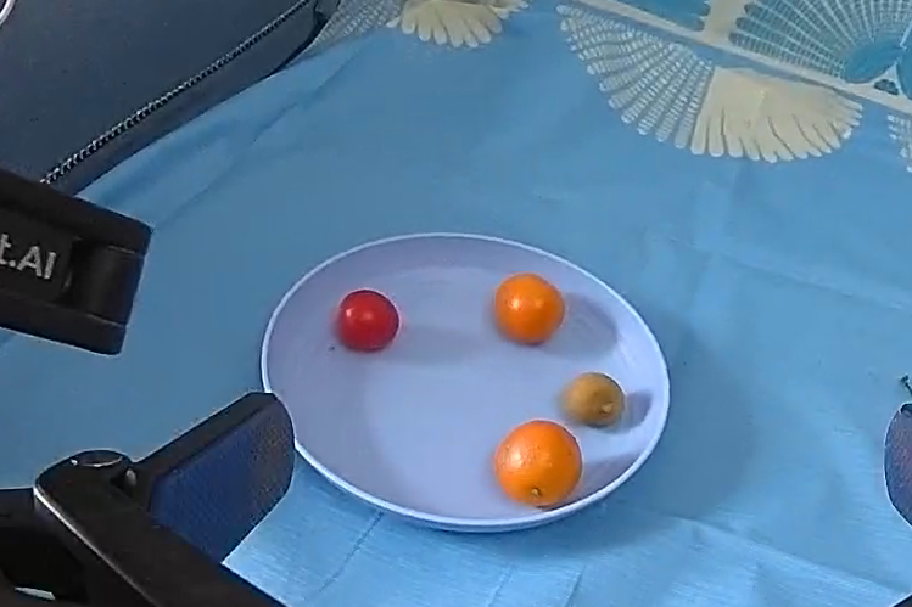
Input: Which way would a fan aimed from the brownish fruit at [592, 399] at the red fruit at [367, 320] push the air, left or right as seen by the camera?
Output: left
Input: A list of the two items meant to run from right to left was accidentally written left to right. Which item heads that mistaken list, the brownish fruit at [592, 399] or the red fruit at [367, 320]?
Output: the red fruit
